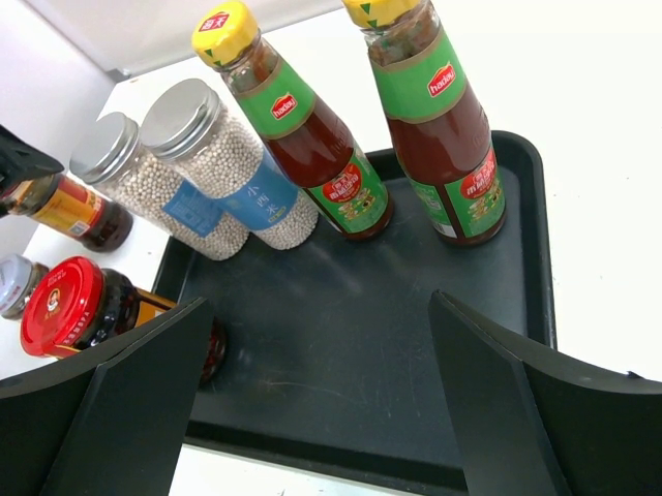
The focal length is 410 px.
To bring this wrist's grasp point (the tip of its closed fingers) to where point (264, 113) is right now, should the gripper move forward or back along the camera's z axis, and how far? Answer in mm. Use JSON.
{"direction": "forward", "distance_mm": 73}

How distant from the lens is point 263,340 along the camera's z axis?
336mm

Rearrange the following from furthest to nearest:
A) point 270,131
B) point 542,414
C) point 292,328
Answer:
point 292,328 → point 270,131 → point 542,414

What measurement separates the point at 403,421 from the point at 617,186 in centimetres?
20.5

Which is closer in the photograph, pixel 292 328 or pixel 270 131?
pixel 270 131

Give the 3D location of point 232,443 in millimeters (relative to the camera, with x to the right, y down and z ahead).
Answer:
(-73, 140, 294)

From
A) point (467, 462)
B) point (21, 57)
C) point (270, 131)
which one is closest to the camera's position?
point (467, 462)

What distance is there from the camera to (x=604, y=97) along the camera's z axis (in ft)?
0.957

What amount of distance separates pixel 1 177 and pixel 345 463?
36.5cm

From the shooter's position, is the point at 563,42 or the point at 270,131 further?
the point at 563,42

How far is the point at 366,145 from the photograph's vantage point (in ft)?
1.241

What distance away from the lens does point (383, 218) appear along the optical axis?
318 millimetres

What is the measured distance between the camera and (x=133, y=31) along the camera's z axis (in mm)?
667

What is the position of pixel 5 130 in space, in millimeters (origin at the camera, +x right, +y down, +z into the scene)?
(-313, -116, 385)

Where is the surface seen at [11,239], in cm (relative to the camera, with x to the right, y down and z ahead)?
(-51.8, -2.0, 64.9)

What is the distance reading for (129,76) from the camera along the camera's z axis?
2.525ft

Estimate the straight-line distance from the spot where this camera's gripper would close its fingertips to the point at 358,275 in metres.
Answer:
0.175

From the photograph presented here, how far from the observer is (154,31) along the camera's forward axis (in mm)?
656

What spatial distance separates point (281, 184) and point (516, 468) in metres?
0.265

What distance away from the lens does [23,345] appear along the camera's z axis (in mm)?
252

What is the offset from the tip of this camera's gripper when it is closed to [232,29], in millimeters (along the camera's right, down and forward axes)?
(-42, -122, 38)

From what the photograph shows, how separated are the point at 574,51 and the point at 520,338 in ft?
1.060

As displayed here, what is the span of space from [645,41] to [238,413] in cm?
41.5

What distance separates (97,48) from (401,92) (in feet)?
2.521

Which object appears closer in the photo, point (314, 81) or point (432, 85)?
point (432, 85)

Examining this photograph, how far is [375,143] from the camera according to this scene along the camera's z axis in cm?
37.5

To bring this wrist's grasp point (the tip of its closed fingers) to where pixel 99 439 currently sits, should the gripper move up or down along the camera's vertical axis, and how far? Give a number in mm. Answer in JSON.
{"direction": "down", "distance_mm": 18}
